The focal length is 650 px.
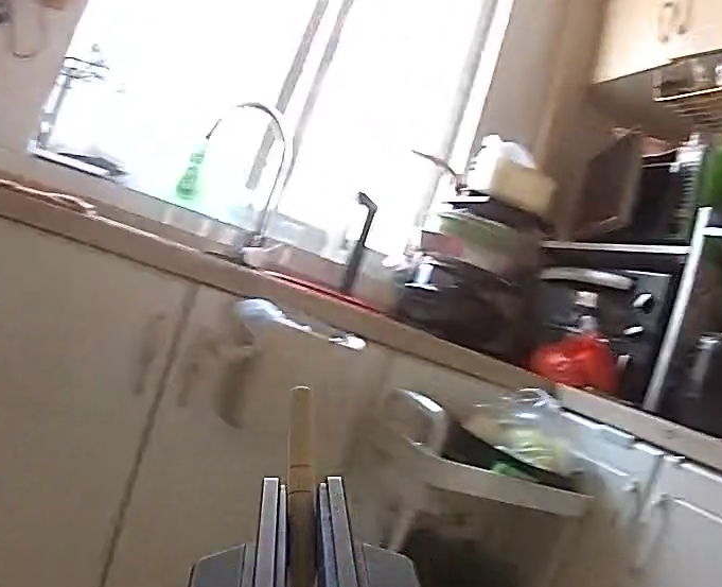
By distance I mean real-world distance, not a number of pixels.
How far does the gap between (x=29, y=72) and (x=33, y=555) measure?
1.114 meters

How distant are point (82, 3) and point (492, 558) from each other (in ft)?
5.188

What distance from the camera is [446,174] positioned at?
1695mm

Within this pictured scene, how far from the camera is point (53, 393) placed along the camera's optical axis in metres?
0.979

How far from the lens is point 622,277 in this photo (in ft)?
4.607

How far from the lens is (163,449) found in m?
1.045

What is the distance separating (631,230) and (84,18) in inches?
56.52

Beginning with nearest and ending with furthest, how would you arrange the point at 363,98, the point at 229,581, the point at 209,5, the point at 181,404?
the point at 229,581 < the point at 181,404 < the point at 209,5 < the point at 363,98

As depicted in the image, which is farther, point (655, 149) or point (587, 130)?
point (587, 130)

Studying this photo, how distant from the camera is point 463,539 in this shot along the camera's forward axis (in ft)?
3.847

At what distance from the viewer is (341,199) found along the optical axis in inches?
69.33

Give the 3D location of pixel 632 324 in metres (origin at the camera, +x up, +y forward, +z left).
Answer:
(-0.060, 1.347, -0.597)

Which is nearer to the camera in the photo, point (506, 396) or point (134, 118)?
point (506, 396)

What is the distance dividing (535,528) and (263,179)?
1.066 meters

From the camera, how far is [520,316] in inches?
66.45

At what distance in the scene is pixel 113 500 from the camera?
102.5 cm

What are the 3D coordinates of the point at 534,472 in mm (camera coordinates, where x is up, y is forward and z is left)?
(-290, 1023, -291)

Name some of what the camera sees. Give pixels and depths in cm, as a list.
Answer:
- tap [284,159]: 161.4 cm
